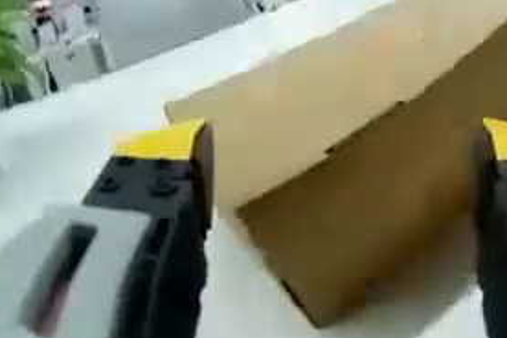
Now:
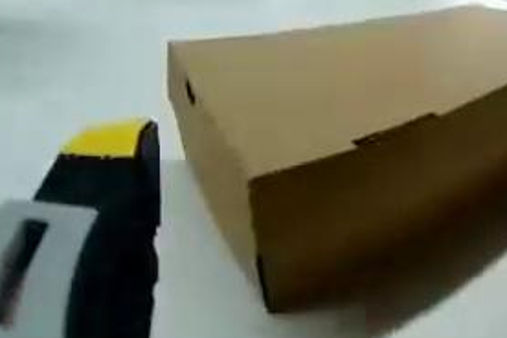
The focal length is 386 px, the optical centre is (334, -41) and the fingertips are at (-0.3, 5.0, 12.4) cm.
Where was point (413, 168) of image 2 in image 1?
[397, 160]
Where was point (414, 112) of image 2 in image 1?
[384, 106]
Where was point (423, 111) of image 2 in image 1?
[393, 102]
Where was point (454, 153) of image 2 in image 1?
[436, 136]
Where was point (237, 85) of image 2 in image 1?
[236, 124]
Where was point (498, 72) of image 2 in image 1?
[464, 38]
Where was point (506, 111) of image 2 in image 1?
[489, 72]
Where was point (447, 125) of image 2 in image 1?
[421, 108]
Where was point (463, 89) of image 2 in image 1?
[435, 65]
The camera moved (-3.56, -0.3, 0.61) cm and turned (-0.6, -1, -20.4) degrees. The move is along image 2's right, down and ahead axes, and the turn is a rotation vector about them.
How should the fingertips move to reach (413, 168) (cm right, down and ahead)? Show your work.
In image 1: (397, 160)
Lens distortion: too large to triangulate
Depth ≈ 14.6 cm
Right of the camera ≈ 3.4 cm
Down from the camera ≈ 8.9 cm
From the fingertips = (right, down, depth) - fingertips = (3.4, 8.9, 14.6) - (-0.3, 5.0, 12.4) = (3.7, 3.9, 2.2) cm
Would closing now pinch that exact spot? no
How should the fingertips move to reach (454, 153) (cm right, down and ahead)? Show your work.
In image 1: (436, 136)
Lens distortion: too large to triangulate
Depth ≈ 16.0 cm
Right of the camera ≈ 5.7 cm
Down from the camera ≈ 9.2 cm
From the fingertips = (right, down, depth) - fingertips = (5.7, 9.2, 16.0) - (-0.3, 5.0, 12.4) = (6.0, 4.2, 3.6) cm
Would closing now pinch that exact spot? no
